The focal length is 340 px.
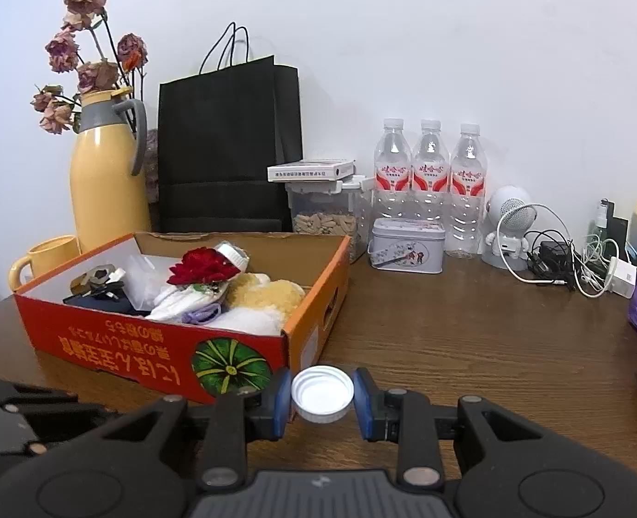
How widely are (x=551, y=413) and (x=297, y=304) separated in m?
0.23

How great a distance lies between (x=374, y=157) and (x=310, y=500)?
1.843ft

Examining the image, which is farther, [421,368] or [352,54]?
[352,54]

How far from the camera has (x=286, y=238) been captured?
0.42 m

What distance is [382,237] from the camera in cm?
48.7

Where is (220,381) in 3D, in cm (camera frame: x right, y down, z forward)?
(-6.6, 8.1, 21.3)

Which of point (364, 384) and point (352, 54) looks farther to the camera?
point (352, 54)

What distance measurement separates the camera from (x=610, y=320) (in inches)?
12.75

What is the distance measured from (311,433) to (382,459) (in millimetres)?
51

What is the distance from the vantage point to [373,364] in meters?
0.28

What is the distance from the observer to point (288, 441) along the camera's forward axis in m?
0.20

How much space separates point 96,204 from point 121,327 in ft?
1.16

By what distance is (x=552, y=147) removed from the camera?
0.48 m

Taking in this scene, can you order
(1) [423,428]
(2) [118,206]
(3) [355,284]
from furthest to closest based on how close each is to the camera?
(2) [118,206]
(3) [355,284]
(1) [423,428]

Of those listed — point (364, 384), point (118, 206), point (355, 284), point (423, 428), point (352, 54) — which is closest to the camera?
point (423, 428)

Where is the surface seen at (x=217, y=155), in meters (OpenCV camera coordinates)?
(-0.171, -0.178, 0.549)

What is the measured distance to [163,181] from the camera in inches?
23.35

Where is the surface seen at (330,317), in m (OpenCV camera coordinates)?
(0.010, 0.053, 0.308)

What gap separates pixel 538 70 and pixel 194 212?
2.208 feet

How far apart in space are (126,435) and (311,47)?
0.65 meters

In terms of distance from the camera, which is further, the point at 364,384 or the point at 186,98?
the point at 186,98

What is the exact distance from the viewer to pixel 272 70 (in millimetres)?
466

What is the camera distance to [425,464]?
56mm
